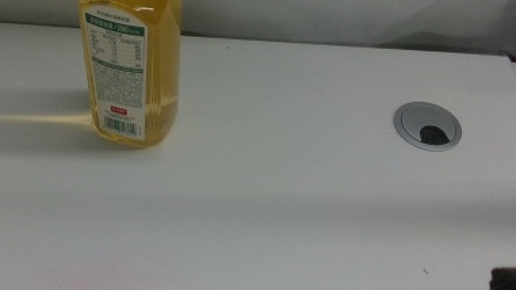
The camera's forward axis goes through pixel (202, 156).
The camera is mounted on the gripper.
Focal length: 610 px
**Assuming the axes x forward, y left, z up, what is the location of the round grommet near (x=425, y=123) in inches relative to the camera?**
(20.1, -7.3, 1.1)

